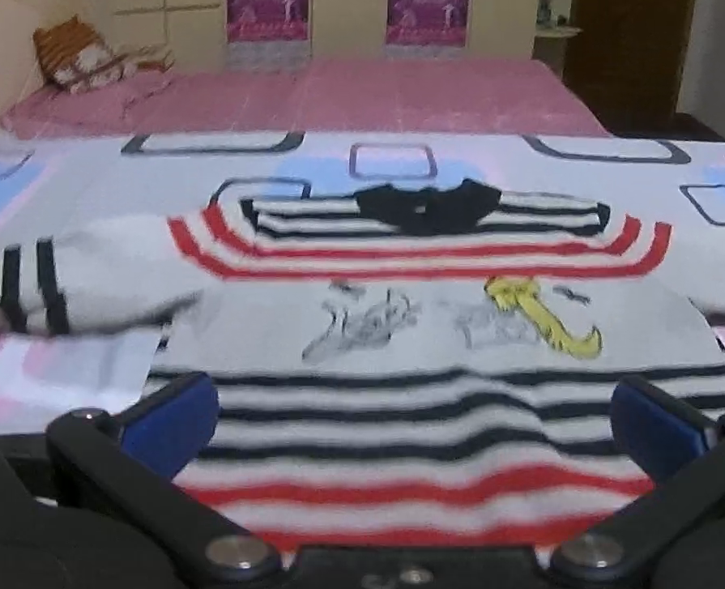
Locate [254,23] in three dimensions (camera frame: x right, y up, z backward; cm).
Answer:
(-52.4, 124.5, -257.5)

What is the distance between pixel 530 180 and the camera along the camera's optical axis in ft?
2.310

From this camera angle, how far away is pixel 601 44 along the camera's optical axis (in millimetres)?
3070

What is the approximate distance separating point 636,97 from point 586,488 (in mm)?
3578

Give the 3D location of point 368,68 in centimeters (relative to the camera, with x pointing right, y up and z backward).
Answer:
(1.2, 81.2, -207.2)

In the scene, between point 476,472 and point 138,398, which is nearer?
point 476,472

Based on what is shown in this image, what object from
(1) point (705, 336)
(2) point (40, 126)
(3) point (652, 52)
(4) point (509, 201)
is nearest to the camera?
(1) point (705, 336)

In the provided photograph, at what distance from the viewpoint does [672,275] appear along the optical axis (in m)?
0.522

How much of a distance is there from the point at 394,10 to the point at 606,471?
2656 mm

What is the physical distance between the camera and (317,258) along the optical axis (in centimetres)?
54.3

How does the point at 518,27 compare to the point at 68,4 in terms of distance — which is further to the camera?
the point at 518,27

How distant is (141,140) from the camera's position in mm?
802

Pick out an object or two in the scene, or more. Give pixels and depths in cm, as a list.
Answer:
- bed (27, 383): 39.0 cm

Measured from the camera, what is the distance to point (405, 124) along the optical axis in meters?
1.565

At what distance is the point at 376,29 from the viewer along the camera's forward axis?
2.621 m

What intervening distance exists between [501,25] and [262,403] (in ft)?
8.904

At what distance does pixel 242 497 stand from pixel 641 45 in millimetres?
3610

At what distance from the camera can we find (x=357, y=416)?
38.3cm
